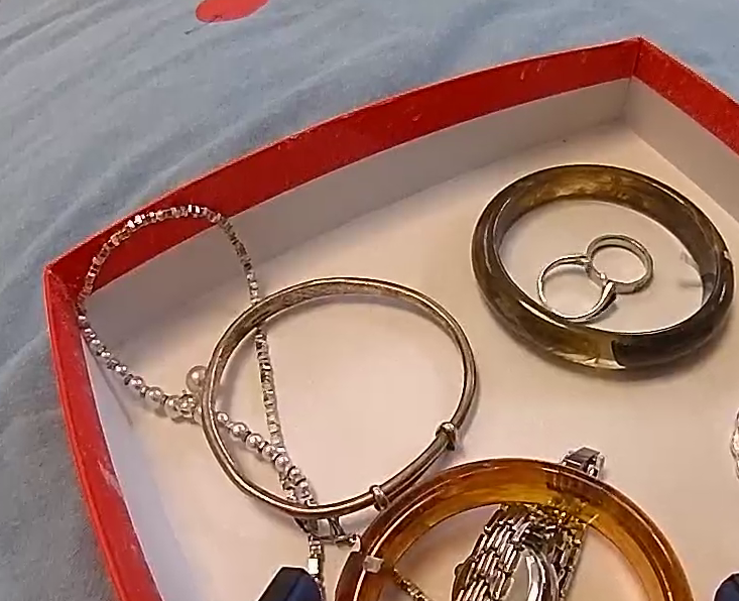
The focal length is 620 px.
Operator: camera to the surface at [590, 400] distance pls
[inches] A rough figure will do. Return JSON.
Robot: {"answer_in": 6}
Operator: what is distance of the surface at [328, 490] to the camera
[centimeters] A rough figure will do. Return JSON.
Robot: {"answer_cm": 14}
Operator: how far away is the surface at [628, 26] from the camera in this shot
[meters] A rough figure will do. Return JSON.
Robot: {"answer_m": 0.28}
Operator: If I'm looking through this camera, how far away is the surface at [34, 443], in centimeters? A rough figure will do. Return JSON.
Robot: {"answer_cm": 15}
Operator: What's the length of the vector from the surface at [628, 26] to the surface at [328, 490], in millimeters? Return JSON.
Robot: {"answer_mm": 268}
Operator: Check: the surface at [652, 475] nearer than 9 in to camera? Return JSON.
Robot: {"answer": true}
